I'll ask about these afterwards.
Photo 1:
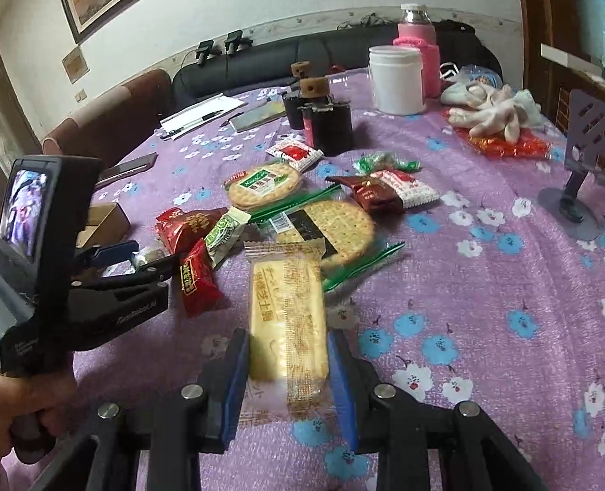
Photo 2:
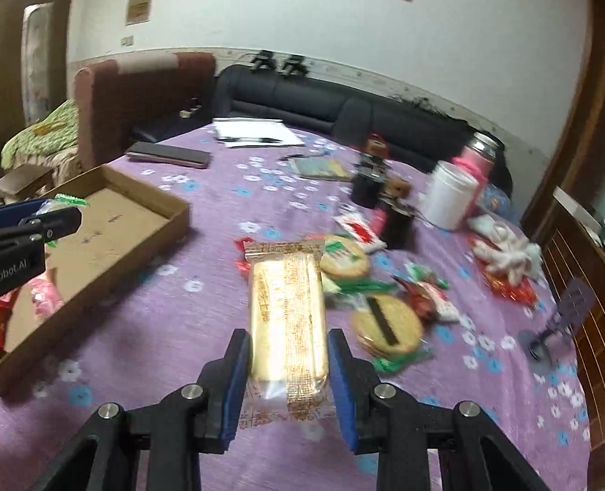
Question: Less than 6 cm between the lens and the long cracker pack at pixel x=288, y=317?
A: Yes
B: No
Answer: B

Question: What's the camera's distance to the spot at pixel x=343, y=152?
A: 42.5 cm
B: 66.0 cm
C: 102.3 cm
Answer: B

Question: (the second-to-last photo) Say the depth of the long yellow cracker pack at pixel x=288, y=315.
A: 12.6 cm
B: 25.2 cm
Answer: A

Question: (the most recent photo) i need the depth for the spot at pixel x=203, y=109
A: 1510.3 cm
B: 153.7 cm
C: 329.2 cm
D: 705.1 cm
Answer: B

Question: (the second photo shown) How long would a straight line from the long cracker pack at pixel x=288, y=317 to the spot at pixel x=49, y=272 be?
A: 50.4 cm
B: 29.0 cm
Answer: B

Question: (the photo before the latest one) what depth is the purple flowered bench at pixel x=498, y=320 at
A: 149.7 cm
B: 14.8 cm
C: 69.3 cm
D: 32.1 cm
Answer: B

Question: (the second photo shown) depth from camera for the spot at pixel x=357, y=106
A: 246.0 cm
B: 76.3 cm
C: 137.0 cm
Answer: C

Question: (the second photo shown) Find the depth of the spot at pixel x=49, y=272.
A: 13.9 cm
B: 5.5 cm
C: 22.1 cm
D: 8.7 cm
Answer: C

